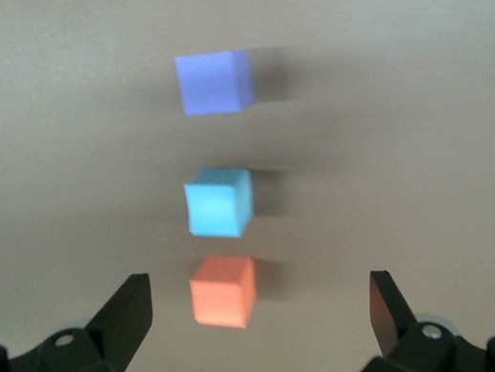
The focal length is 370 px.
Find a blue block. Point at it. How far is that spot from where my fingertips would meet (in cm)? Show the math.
Where the fingertips would meet: at (260, 278), depth ≈ 16.4 cm
Blue block: at (220, 194), depth ≈ 41.3 cm
Forward = object depth - fingertip depth = 41.3 - 16.4 = 24.9 cm
Right of the fingertips ≈ -6.2 cm
Down from the fingertips ≈ -0.2 cm
Straight-line distance = √(forward² + right² + down²) = √(24.9² + (-6.2)² + (-0.2)²) = 25.7 cm
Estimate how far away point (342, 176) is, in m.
0.445
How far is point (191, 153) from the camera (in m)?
0.469
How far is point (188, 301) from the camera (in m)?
0.538
